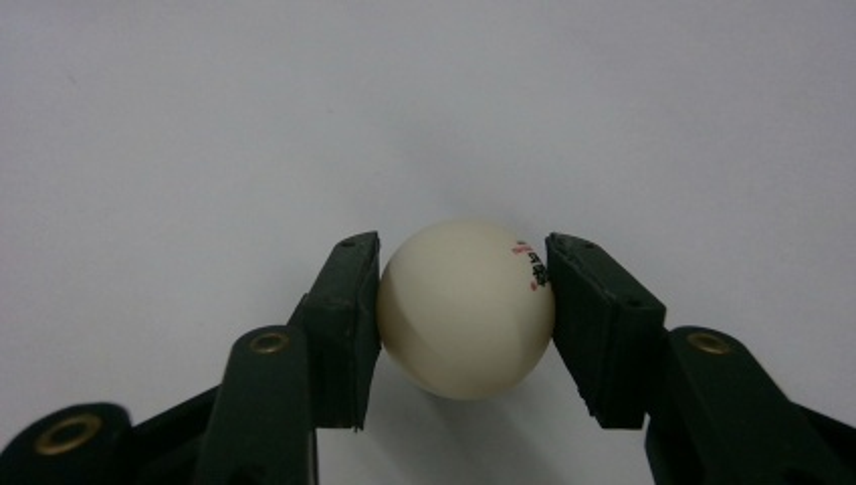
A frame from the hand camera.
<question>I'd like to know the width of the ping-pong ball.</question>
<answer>Probably around 3.6 centimeters.</answer>
